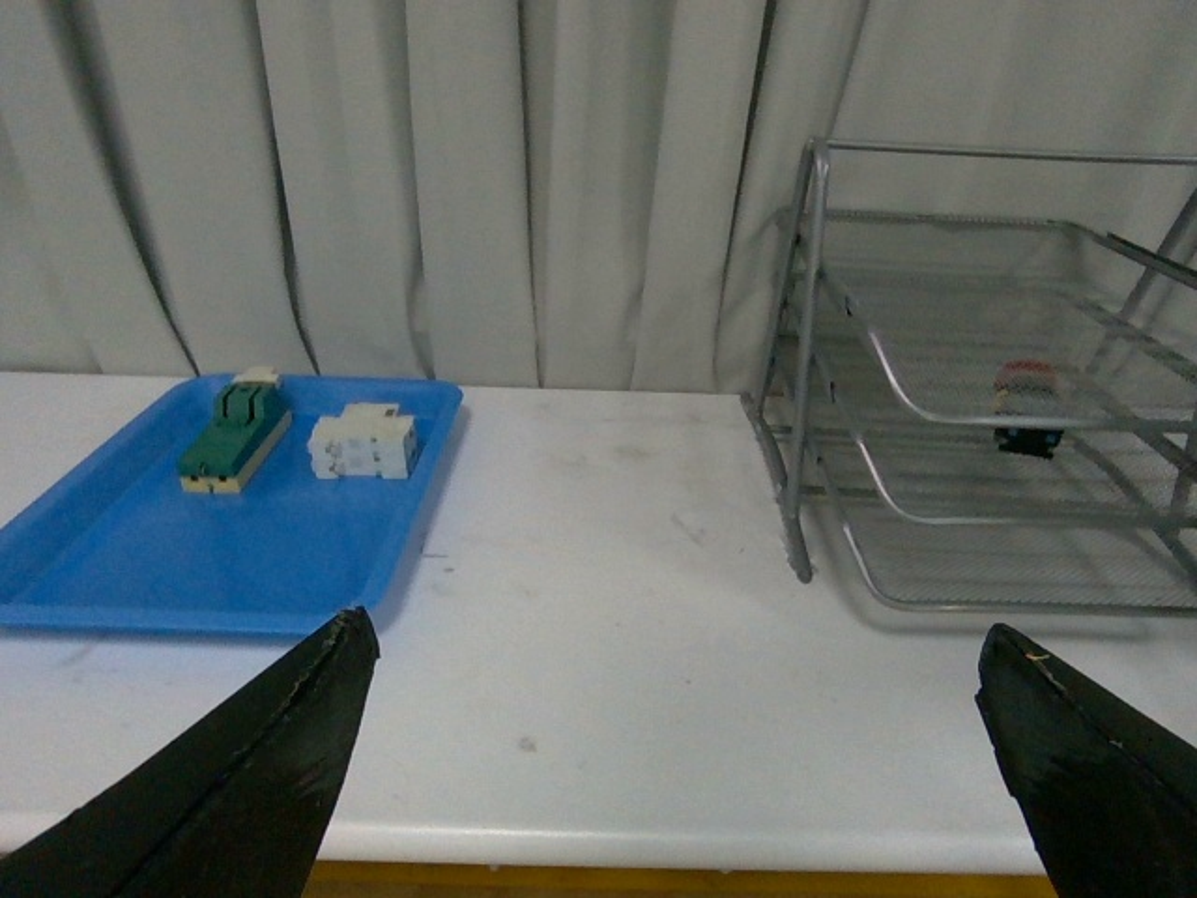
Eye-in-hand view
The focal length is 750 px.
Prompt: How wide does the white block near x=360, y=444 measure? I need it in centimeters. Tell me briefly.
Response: Looks like 8.4 centimetres.

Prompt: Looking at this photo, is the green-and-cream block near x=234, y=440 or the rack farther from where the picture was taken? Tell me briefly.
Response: The green-and-cream block, by depth.

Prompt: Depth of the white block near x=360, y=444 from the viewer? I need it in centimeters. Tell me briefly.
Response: The depth is 59.4 centimetres.

